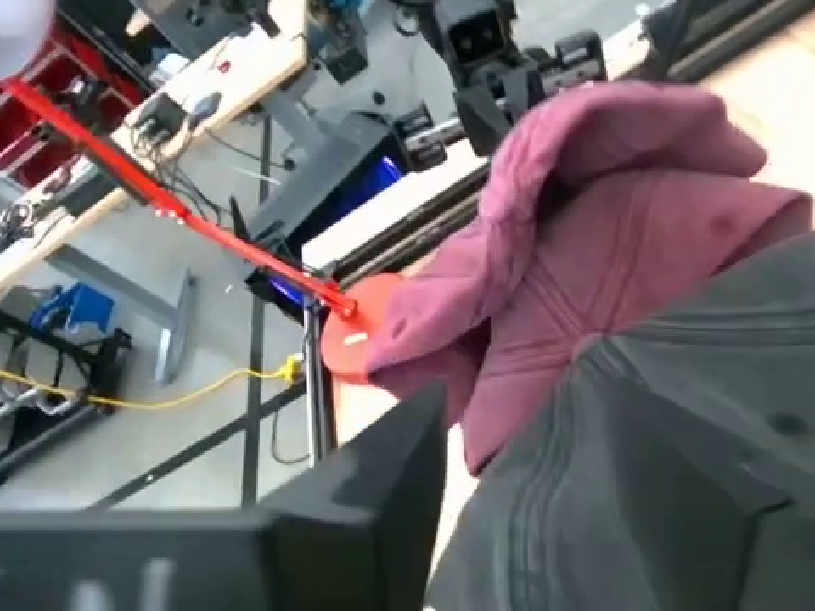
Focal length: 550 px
The maroon hat @ (622, 209) sits 0.129 meters from the gripper's fingertips.
